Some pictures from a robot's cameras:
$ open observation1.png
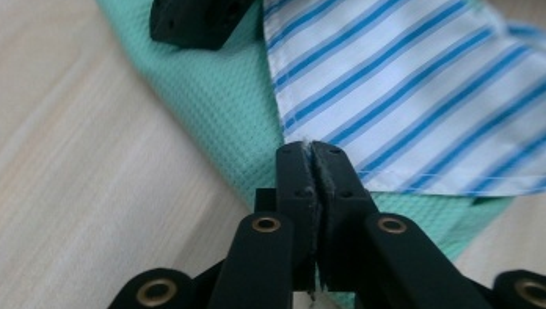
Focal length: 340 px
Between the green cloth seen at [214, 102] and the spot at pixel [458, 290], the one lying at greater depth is the green cloth seen at [214, 102].
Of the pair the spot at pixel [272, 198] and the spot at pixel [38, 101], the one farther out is the spot at pixel [38, 101].
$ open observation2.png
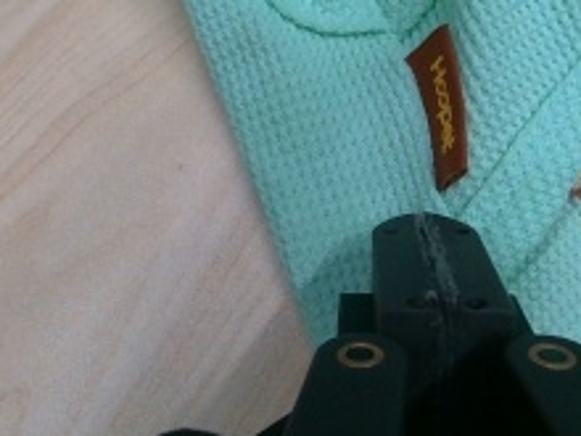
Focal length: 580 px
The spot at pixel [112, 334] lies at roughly 0.118 m from the camera.
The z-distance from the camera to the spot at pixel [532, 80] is 0.119 m.
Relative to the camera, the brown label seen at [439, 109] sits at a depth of 0.122 m.
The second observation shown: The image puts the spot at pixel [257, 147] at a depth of 0.126 m.
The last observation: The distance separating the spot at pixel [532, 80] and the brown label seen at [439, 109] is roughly 0.021 m.
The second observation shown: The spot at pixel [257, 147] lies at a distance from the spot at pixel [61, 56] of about 0.051 m.
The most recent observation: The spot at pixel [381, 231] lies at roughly 0.095 m from the camera.
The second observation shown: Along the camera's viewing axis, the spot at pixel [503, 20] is 0.120 m out.
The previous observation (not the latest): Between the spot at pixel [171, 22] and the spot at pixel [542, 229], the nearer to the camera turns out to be the spot at pixel [171, 22].
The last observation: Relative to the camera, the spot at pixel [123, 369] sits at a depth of 0.116 m.
